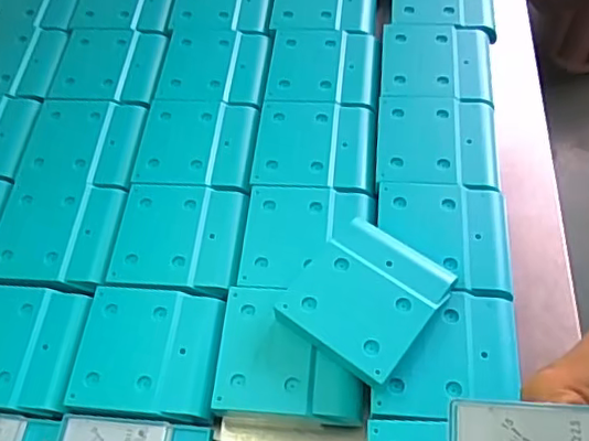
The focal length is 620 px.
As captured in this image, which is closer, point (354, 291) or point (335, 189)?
point (354, 291)

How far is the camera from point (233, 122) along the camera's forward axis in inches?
24.14

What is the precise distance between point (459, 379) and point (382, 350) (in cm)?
6.4

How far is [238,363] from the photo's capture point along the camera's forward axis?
0.486 meters

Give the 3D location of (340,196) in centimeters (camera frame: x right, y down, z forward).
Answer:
(4.1, -2.1, 55.8)

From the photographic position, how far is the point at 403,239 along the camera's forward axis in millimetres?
531

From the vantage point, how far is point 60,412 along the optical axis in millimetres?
484

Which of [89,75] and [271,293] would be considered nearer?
[271,293]

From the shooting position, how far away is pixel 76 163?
0.597 meters

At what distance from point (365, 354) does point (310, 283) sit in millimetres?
74

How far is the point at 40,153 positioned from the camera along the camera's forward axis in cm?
60.4

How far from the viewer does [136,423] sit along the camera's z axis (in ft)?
1.547

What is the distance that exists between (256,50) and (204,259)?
24.7cm

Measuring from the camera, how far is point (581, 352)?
1.034 ft

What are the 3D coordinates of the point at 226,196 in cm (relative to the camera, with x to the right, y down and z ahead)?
(-6.2, -2.2, 56.9)

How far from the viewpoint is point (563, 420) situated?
0.875 ft

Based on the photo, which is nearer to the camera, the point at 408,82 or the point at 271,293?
the point at 271,293

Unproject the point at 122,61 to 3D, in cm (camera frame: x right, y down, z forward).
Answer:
(-18.1, -16.9, 65.8)

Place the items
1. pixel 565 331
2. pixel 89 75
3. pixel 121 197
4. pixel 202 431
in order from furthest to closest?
pixel 89 75, pixel 121 197, pixel 565 331, pixel 202 431

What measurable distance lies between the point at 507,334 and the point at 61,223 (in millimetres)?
395

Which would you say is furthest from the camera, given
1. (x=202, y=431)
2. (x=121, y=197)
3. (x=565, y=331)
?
(x=121, y=197)

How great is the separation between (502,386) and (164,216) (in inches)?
12.37

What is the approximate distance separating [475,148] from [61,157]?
1.293 feet
